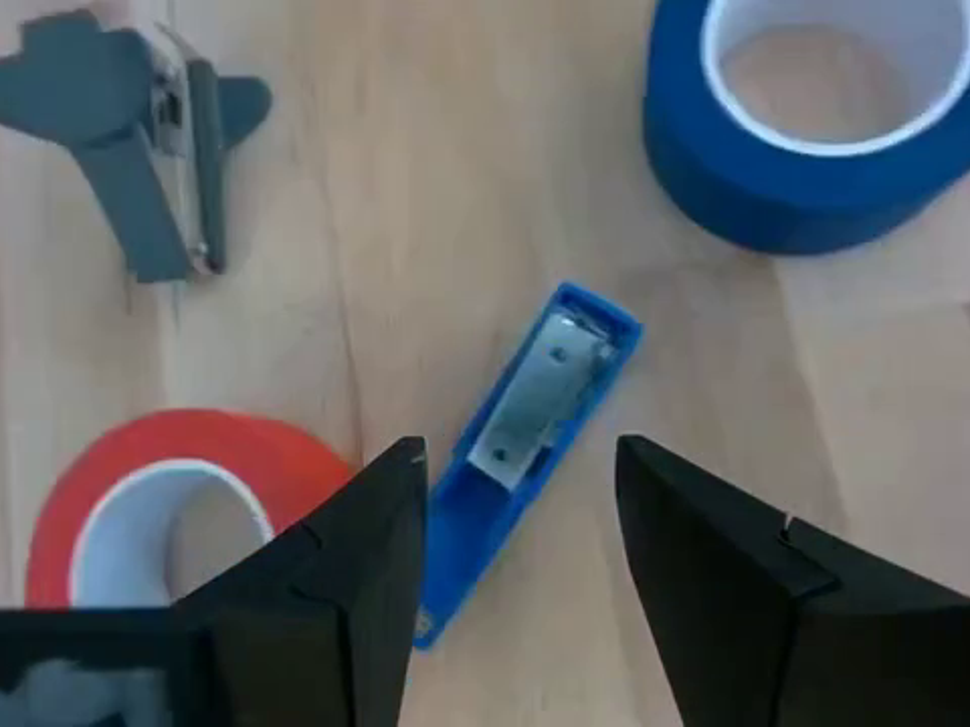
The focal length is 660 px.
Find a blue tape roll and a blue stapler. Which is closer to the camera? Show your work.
Blue tape roll: pixel (785, 200), depth ≈ 10.5 cm
Blue stapler: pixel (578, 346), depth ≈ 12.6 cm
Comparison: 10.5 < 12.6
Answer: blue tape roll
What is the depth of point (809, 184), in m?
0.104
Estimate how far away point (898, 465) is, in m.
0.117
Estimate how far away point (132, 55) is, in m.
0.117
